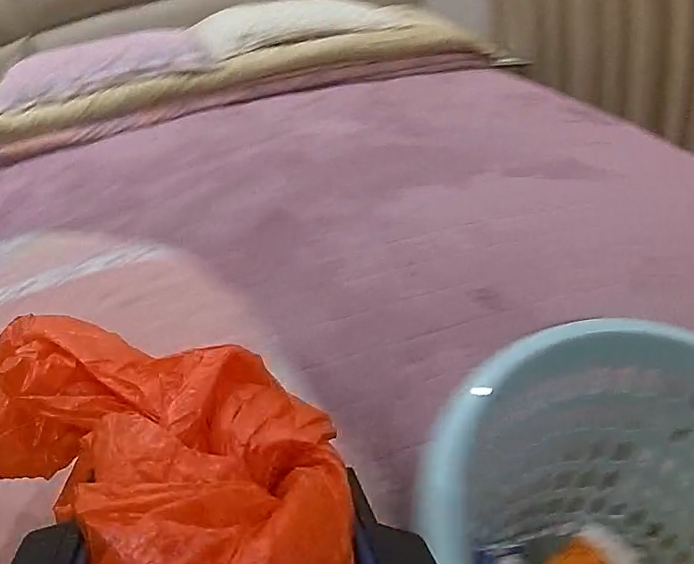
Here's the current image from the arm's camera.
the surface at (347, 8) camera depth: 1754 mm
the surface at (551, 417) distance to camera: 327 mm
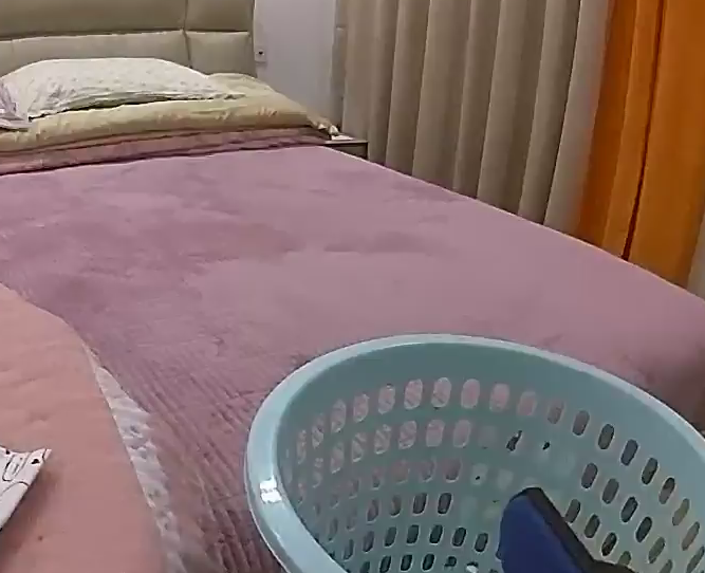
the surface at (401, 69) camera depth: 2403 mm
the surface at (90, 33) distance to camera: 2034 mm
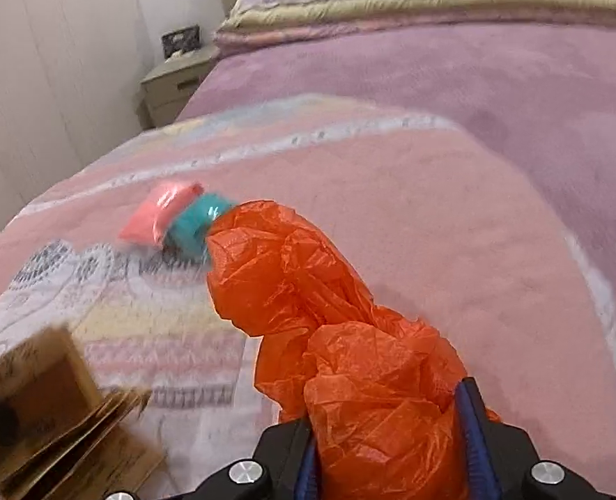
the surface at (185, 143) camera depth: 412 mm
the surface at (380, 244) distance to camera: 245 mm
